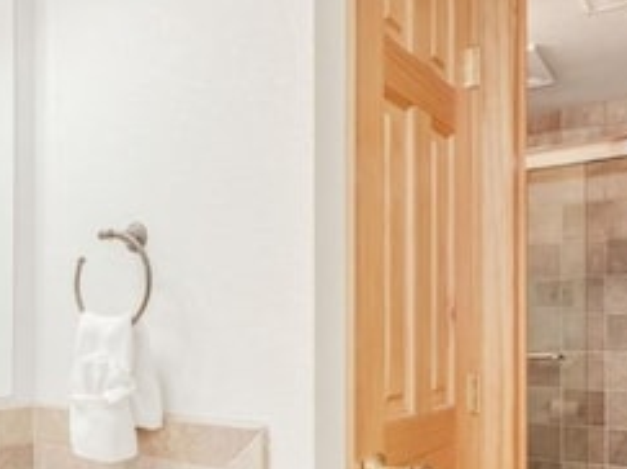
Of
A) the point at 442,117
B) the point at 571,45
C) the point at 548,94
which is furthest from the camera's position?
the point at 548,94

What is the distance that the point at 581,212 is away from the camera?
374cm

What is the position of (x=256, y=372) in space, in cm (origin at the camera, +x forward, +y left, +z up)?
(117, 10, -23)

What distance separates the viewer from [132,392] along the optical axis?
1.18 meters

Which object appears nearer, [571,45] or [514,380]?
[514,380]

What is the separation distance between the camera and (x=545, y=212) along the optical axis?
12.2 feet

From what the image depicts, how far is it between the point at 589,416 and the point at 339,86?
288cm

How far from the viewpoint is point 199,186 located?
1.26 meters

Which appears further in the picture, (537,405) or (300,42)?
(537,405)

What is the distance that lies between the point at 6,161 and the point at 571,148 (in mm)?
2709

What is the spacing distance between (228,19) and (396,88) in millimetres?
356

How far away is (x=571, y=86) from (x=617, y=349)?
118 centimetres

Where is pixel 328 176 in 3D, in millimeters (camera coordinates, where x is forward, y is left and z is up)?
(1191, -11, 86)

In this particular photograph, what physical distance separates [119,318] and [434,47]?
908 mm

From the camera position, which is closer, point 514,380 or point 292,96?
point 292,96

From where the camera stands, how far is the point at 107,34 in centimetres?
141

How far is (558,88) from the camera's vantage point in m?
3.43

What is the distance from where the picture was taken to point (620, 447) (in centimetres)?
354

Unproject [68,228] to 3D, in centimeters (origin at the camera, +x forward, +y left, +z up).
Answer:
(141, 51, 2)

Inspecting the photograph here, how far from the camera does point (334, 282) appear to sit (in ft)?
3.88

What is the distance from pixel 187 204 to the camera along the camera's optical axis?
49.7 inches

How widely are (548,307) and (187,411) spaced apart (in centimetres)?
277

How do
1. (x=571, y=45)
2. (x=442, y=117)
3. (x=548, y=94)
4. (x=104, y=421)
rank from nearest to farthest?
(x=104, y=421) → (x=442, y=117) → (x=571, y=45) → (x=548, y=94)
